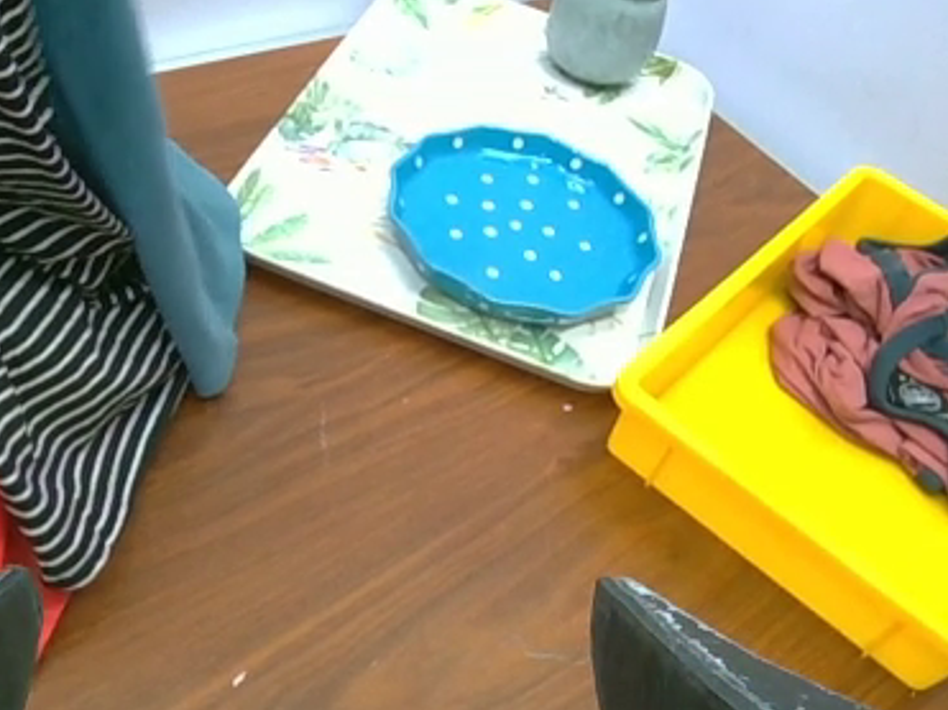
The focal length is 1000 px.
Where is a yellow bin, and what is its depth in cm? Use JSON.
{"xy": [711, 404], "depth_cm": 65.3}
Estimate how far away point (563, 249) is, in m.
0.70
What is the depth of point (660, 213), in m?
0.76
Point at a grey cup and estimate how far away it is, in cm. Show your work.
Position in the image: (609, 14)
Endpoints: (552, 3), (659, 38)
Size in the image = √((659 - 552)² + (38 - 3)²) = 113 px
Real size ≈ 9.5 cm
Distance = focal length · real size / size in the image = 1000 · 9.5 / 113 = 84.1 cm
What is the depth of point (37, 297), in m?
0.45
